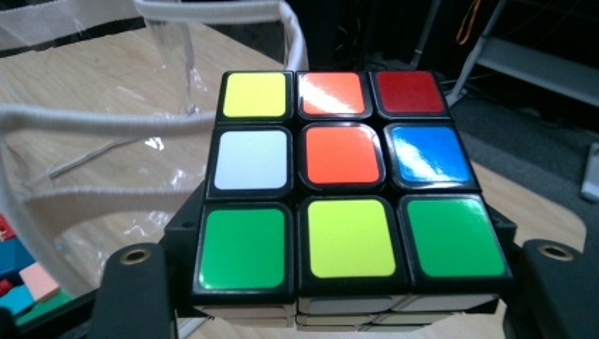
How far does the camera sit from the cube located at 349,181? About 7.2 centimetres
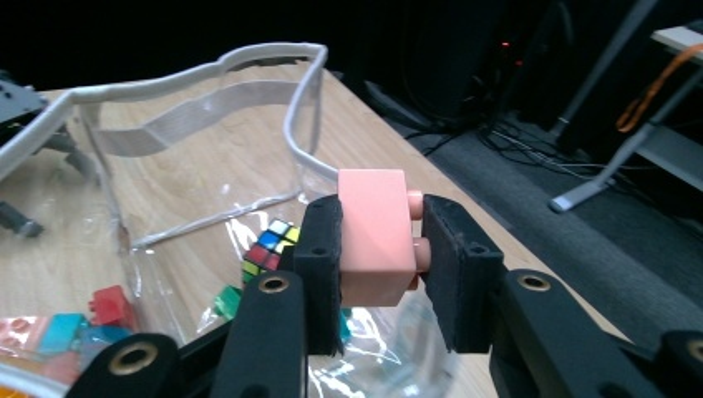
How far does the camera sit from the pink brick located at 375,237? About 9.5 centimetres
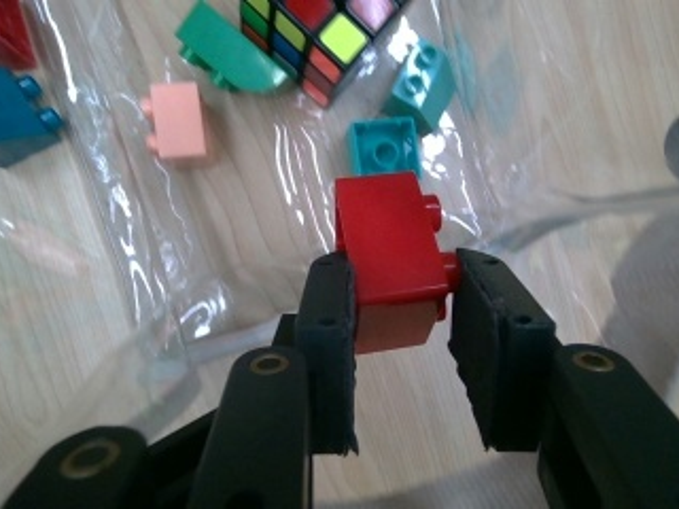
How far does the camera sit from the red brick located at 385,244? About 9.3 centimetres
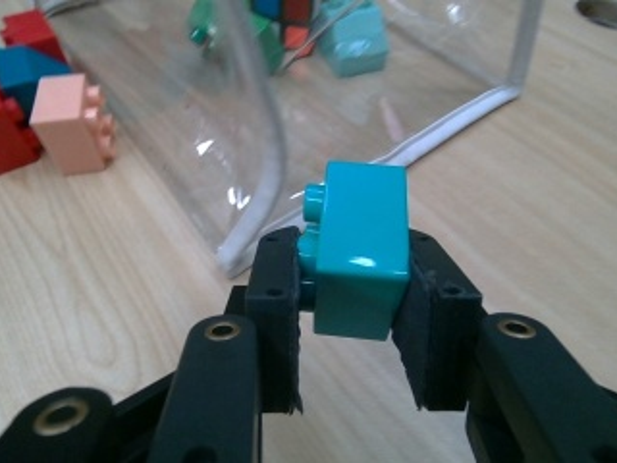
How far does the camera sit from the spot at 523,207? About 19.7 centimetres
